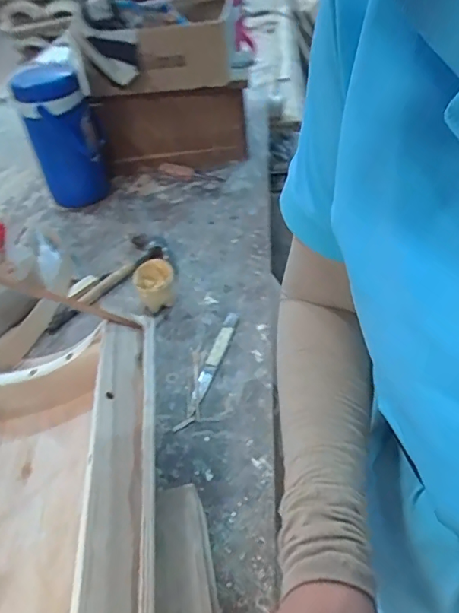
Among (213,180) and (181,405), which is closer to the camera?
(181,405)

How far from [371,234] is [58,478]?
1.359 feet

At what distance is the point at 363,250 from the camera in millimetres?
236

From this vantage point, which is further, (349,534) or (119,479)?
(119,479)

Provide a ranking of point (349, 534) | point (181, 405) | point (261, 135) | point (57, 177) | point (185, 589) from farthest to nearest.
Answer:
point (261, 135), point (57, 177), point (181, 405), point (185, 589), point (349, 534)

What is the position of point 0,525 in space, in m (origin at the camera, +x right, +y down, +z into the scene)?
(-0.221, 0.212, 0.466)

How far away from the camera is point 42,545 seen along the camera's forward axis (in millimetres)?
441

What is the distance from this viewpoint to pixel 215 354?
0.622 m

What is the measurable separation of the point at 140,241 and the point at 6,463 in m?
0.428

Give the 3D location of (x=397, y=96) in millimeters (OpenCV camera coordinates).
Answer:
(71, -89, 204)

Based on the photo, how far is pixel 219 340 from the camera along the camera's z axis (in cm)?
63.8

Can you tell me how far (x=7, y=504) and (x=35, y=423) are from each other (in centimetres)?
10.2

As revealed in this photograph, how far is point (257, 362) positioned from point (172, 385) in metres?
0.111

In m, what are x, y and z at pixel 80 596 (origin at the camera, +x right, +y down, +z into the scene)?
(-0.096, 0.186, 0.309)

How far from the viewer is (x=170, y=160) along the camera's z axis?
102.8 cm

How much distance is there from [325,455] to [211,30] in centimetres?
81.8

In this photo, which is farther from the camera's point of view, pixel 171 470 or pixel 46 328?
pixel 46 328

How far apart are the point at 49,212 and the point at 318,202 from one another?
0.776 m

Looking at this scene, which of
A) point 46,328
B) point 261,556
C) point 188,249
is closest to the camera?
point 261,556

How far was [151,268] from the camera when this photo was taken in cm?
69.9

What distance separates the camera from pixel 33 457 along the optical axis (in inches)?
20.51

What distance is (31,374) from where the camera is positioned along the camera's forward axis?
0.558 meters

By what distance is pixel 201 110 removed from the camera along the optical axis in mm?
880
